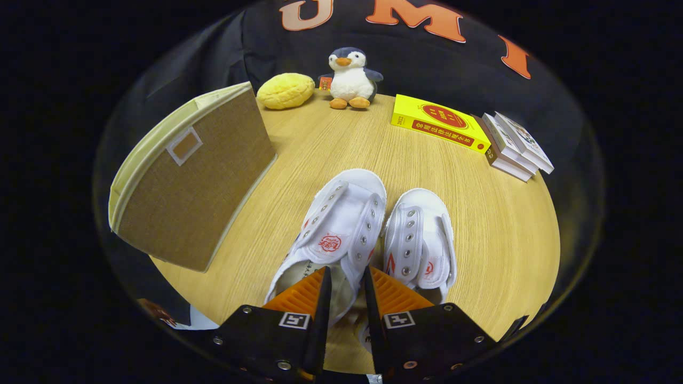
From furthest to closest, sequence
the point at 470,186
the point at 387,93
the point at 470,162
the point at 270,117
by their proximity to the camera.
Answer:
the point at 387,93 > the point at 270,117 > the point at 470,162 > the point at 470,186

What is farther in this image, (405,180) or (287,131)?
(287,131)

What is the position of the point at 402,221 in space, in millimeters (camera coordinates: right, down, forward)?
(58, 27, 178)

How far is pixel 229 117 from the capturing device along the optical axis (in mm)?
158

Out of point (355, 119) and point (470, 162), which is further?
point (355, 119)

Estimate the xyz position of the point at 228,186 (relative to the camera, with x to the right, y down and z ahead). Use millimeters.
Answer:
(-166, -20, 204)

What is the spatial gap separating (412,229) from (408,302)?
0.090 meters

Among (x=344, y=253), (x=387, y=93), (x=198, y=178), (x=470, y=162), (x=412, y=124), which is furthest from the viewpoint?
(x=387, y=93)

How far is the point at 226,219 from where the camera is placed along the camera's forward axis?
0.213 meters

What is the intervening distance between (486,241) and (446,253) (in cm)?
13.5

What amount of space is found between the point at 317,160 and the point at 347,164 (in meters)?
0.054

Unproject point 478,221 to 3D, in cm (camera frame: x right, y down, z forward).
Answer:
(21.1, 4.1, 22.2)

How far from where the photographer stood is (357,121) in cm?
37.2

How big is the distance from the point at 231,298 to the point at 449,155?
18.49 inches

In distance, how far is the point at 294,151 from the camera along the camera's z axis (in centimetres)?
31.6

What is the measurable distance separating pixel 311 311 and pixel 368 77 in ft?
1.653

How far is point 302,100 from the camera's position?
0.399m

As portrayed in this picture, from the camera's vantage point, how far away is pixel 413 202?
0.194 m

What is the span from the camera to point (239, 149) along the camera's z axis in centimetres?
20.5

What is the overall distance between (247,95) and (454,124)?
432mm

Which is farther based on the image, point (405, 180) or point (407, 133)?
point (407, 133)

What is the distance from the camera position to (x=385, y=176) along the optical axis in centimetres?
27.4

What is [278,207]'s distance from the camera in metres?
0.243
